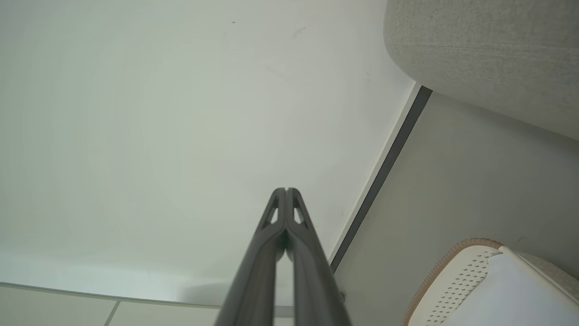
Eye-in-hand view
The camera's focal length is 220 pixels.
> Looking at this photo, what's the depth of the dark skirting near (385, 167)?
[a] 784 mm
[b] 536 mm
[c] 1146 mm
[a] 784 mm
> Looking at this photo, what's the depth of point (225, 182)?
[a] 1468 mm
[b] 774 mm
[b] 774 mm
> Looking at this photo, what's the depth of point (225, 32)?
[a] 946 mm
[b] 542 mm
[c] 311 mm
[b] 542 mm
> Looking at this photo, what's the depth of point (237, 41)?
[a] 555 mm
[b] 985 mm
[a] 555 mm
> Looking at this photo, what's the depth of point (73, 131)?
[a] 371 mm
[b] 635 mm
[b] 635 mm
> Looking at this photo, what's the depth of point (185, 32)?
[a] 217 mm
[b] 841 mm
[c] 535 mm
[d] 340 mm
[c] 535 mm
